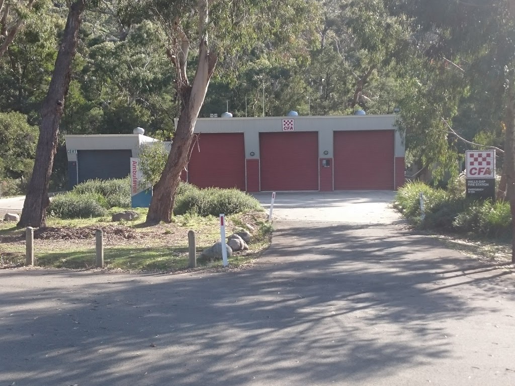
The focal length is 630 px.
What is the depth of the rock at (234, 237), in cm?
1532.8
